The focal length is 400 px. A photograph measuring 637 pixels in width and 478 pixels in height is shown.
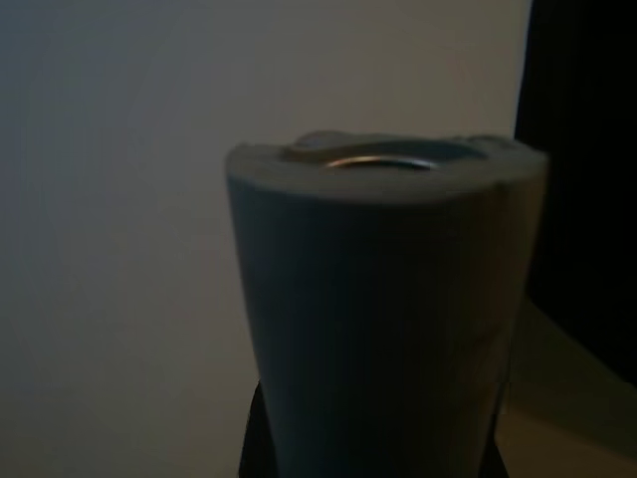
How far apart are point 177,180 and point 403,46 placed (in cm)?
23.1

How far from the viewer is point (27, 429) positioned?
42.8 cm

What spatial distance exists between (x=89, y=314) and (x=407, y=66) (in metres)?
0.384

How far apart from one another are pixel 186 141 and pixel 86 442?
0.350 metres

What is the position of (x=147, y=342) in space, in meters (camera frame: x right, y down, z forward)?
(-0.178, 0.111, 0.415)

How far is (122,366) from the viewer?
1.380 feet

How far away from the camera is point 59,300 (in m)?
0.393

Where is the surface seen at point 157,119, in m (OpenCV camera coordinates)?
(-0.140, -0.099, 0.347)

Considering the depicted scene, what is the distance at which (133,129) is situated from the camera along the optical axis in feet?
1.140

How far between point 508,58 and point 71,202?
41.0cm

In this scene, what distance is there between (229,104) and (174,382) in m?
0.295

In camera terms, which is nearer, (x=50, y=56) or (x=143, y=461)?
(x=50, y=56)

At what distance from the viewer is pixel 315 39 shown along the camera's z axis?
0.338 meters

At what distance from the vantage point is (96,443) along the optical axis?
441 millimetres

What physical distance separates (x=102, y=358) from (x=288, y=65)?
346 mm

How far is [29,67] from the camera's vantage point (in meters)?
0.324

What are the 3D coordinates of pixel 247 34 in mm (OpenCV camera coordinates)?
(-60, -165, 332)

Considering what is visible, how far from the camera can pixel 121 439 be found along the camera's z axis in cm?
44.4

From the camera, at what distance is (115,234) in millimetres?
376

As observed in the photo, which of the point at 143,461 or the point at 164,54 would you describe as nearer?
the point at 164,54
